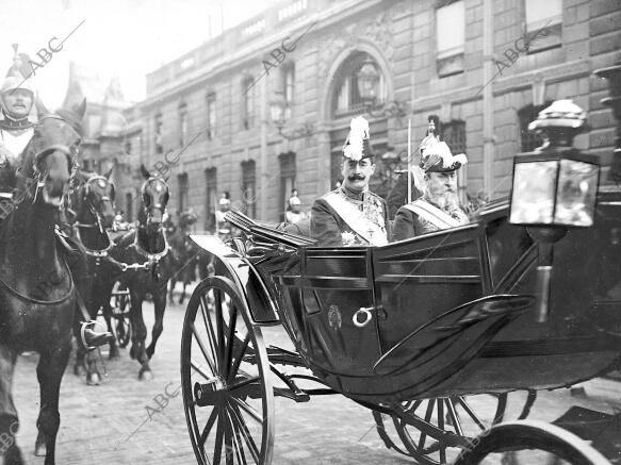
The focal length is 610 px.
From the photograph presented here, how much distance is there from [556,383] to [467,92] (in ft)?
4.73

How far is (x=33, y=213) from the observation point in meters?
3.41

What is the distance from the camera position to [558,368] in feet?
6.80

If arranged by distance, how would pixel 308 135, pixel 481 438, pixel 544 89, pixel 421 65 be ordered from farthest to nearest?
pixel 308 135 > pixel 421 65 > pixel 544 89 > pixel 481 438

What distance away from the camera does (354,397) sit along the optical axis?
8.29ft

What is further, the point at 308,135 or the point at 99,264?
the point at 99,264

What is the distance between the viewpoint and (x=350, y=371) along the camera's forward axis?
2507 mm

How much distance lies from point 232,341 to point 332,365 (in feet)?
2.53

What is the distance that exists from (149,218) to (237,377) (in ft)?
8.43

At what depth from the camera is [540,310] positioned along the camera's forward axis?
168 centimetres

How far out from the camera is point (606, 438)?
1.80 metres

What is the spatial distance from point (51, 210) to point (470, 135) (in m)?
2.27

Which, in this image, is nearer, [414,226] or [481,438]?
[481,438]

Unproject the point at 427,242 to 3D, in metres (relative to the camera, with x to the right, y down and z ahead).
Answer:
(0.40, 0.03, 2.09)

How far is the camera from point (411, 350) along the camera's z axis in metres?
2.15

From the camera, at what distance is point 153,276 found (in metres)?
5.99

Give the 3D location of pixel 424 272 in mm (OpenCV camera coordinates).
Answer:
(397, 141, 2123)

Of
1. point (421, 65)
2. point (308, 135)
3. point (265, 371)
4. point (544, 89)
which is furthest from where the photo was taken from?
point (308, 135)

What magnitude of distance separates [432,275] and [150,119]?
377 cm

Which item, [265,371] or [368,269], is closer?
[368,269]

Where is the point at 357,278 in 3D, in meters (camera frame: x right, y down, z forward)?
(0.18, 0.18, 2.40)

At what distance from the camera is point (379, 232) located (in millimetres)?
3205

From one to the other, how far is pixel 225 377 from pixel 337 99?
1976 millimetres
